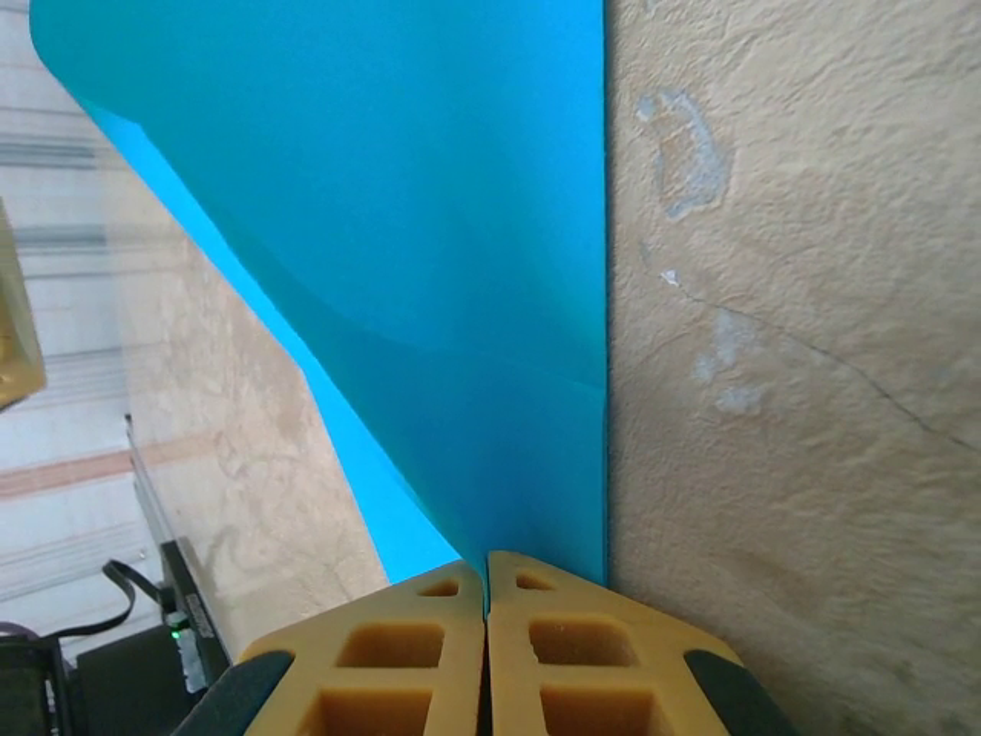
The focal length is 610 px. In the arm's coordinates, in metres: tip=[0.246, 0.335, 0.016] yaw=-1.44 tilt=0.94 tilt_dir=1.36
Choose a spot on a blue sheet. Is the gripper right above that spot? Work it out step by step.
Blue sheet: pixel (383, 167)
Where the gripper would land: (522, 569)
Gap right in the image ≈ -0.007 m
Gap up in the image ≈ 0.062 m
Image right, in the arm's axes = (cos(yaw), sin(yaw)) = (cos(-1.44), sin(-1.44)) = (0.130, -0.991)
Image up, in the arm's axes = (-sin(yaw), cos(yaw)) = (0.991, 0.130)
Move = gap right · image right + gap up · image up = -0.007 · (0.130, -0.991) + 0.062 · (0.991, 0.130) = (0.061, 0.015) m
New position = tip + move = (0.246, 0.335) + (0.061, 0.015) = (0.307, 0.350) m
Distance to move = √(0.061² + 0.015²) = 0.063 m
Lined up (within 0.02 m)? 0.063 ≥ 0.02, so no
